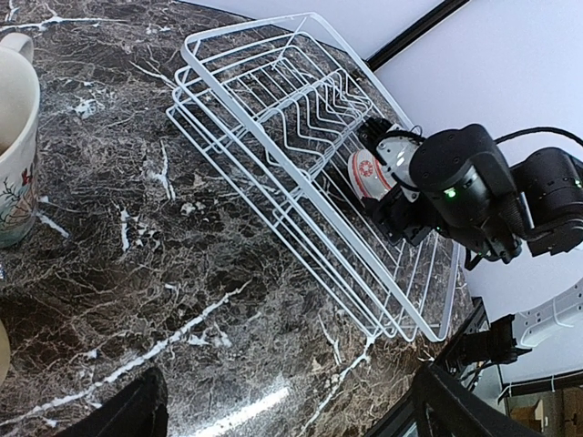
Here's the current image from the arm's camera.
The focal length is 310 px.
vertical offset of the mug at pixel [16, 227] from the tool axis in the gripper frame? up 13 mm
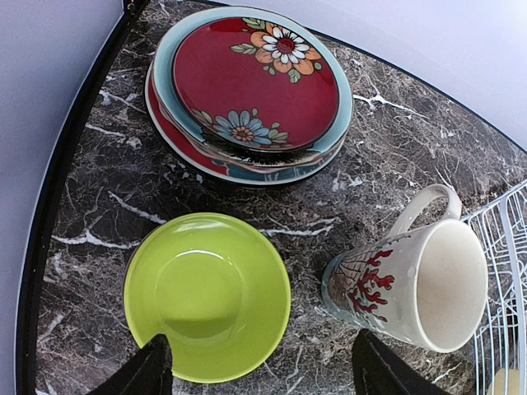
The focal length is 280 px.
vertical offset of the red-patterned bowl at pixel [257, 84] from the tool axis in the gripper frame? up 83 mm
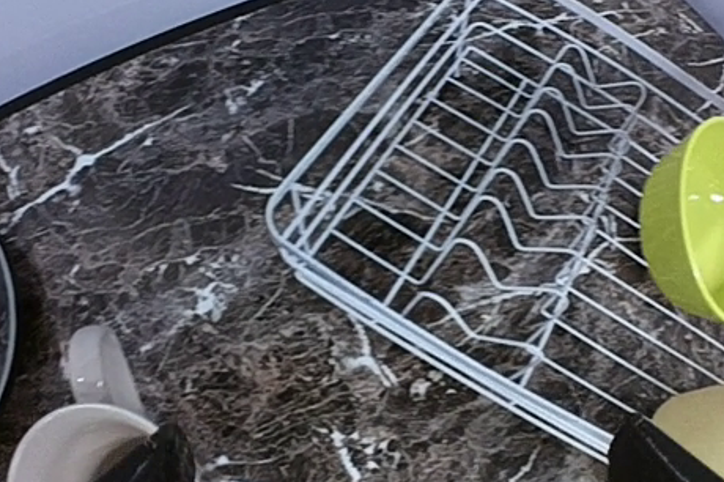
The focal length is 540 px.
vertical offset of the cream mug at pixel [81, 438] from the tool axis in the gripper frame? down 119 mm
